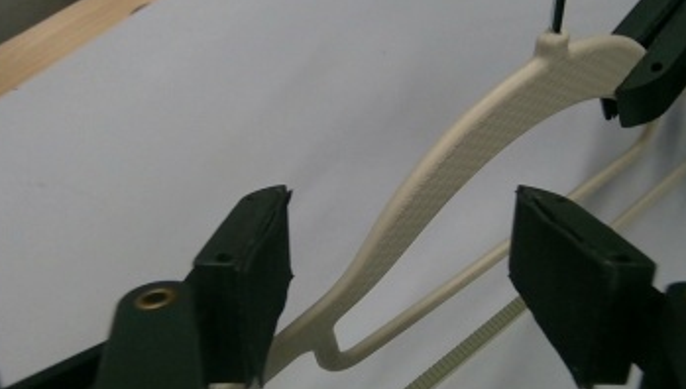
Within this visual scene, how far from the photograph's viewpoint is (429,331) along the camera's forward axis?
220 mm

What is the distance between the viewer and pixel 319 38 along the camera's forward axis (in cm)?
36.6

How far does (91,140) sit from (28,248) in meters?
0.084

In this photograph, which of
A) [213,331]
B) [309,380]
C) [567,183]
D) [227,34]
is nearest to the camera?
[213,331]

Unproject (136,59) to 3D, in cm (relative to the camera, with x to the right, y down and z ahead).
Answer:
(-16.8, -11.0, 35.1)

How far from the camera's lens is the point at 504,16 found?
381 mm

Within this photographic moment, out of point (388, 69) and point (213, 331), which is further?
point (388, 69)

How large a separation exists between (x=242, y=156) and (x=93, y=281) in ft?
0.376

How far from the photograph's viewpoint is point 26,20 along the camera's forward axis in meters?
1.436

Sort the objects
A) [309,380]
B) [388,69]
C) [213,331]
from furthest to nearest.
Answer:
[388,69] > [309,380] > [213,331]

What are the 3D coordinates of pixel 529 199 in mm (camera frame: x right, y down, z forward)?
(42, 1, 94)

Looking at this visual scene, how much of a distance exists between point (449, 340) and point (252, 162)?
0.166 metres

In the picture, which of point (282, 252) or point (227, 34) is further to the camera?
point (227, 34)

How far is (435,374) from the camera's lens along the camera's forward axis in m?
0.205

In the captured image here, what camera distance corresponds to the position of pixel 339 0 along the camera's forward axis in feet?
1.306

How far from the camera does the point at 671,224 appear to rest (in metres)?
0.253

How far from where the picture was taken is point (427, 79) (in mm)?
334

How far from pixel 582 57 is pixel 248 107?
24.3 centimetres

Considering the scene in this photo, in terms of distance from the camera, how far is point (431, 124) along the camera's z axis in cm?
30.6

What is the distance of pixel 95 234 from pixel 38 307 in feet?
0.154

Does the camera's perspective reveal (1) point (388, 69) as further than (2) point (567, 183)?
Yes

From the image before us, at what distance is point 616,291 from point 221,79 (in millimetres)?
320

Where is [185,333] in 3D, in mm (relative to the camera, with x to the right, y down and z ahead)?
(-23, 20, 62)
